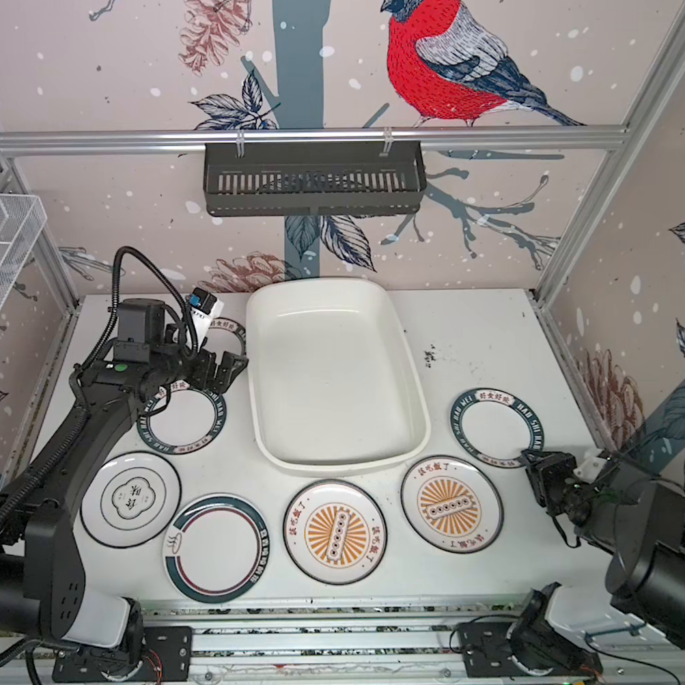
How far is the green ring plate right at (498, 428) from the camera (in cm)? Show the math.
Opposite edges: (452, 418), (544, 439)
Real size ≈ 17.6 cm
Apparent size = sqrt((544 - 452)^2 + (439 - 418)^2) = 94 px
Focal length ≈ 500 px
Distance = focal length * real size / apparent size = 500 * 17.6 / 94 = 93.6 cm
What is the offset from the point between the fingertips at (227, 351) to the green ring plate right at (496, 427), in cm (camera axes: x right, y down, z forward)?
52.3, 15.6, 13.8
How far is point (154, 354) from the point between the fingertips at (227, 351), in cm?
17.5
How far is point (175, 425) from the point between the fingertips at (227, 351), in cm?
24.2
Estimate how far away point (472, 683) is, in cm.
72.6
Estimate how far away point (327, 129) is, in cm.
95.8
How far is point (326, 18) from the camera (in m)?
0.825
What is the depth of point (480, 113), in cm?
93.8
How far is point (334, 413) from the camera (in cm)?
101.1
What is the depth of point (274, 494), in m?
0.907
